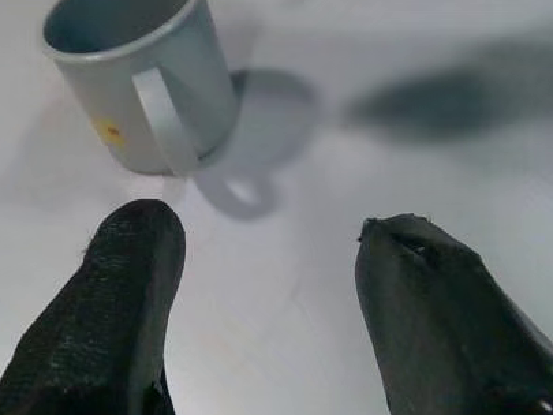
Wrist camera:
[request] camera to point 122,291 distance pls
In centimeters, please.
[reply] Approx. 7 cm.
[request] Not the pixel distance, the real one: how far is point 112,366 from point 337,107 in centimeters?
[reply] Approx. 26 cm.
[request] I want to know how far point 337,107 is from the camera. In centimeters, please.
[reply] Approx. 30 cm.
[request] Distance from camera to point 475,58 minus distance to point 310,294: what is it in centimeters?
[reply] Approx. 6 cm.
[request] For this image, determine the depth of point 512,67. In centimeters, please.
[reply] Approx. 30 cm.
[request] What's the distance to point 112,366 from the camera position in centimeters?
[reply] Approx. 6 cm.
